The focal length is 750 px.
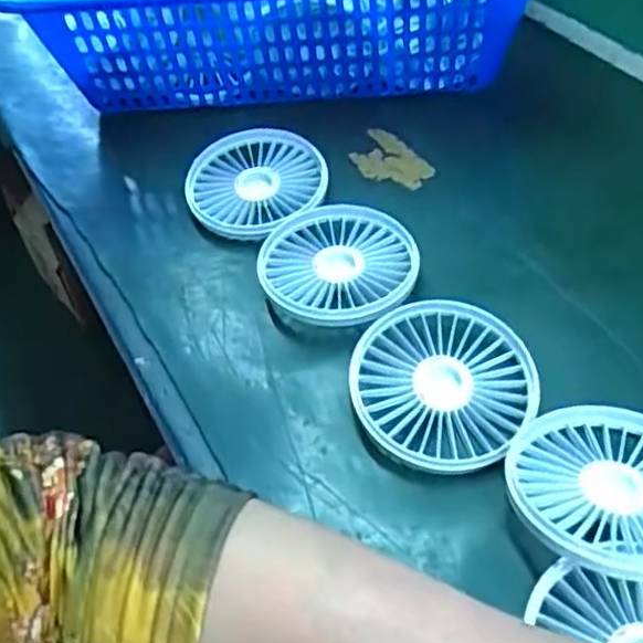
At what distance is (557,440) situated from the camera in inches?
13.74

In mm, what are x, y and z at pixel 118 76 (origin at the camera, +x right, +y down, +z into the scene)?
(-143, -173, 523)

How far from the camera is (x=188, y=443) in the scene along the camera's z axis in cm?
37.6

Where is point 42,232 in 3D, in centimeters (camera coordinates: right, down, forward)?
(-47.3, -15.2, 128.4)

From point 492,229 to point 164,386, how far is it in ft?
0.693

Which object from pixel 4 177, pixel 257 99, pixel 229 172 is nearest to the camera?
pixel 229 172

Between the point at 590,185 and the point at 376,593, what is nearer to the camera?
the point at 376,593

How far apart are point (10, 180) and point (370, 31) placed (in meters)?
0.962

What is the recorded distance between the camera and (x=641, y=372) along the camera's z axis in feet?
1.235

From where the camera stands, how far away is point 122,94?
1.782 ft

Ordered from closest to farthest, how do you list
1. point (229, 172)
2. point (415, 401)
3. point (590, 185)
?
point (415, 401)
point (590, 185)
point (229, 172)

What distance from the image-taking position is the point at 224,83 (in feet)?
1.774

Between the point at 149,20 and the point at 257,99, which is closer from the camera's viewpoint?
the point at 149,20

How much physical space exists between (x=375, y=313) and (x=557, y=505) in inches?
5.26

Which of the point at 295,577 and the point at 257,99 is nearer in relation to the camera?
the point at 295,577

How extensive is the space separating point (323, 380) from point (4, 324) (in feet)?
4.296

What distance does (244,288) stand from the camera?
43.4 cm

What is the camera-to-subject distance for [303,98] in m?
0.552

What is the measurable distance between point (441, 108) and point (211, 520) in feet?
1.242

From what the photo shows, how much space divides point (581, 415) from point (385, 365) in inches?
3.79

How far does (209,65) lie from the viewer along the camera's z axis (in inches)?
20.69

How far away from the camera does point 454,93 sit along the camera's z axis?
54.6 cm

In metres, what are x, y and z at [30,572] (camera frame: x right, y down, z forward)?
(-0.093, 0.080, 0.250)
